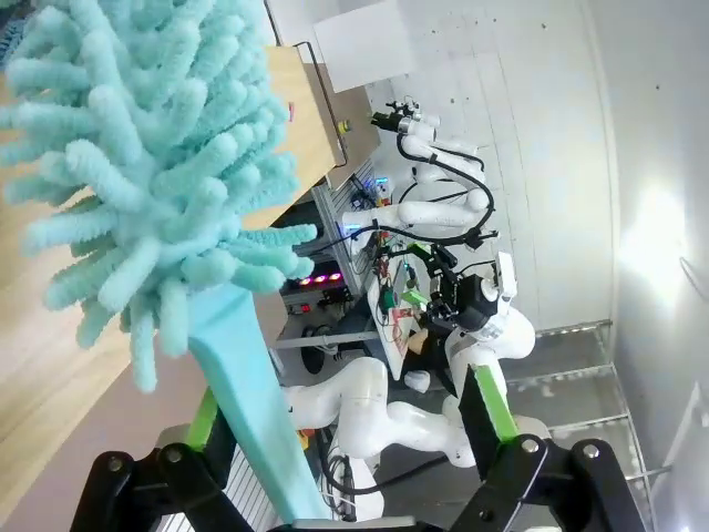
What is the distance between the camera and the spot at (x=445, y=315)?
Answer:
646 mm
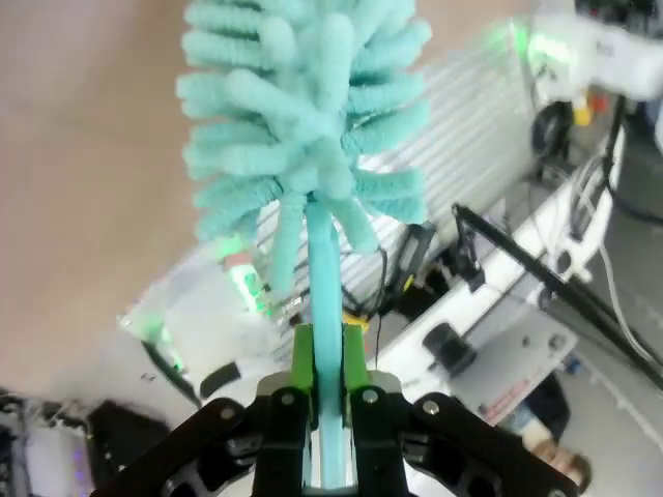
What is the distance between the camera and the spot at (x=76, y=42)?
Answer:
187 mm
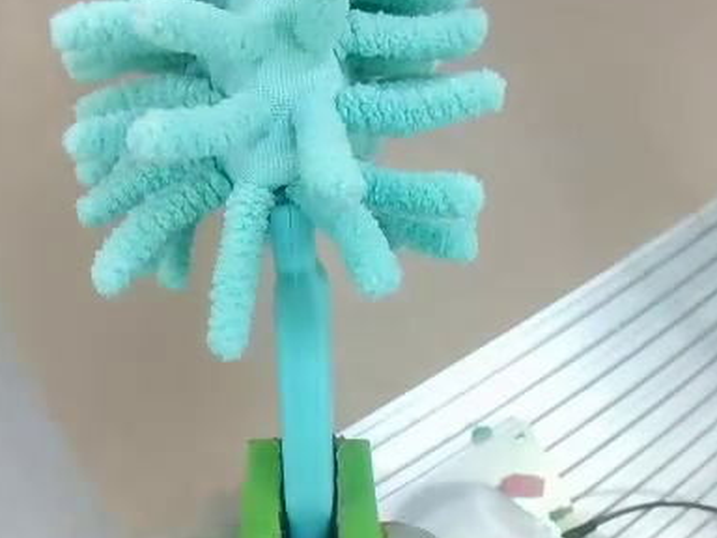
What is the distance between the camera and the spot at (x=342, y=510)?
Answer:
118 mm
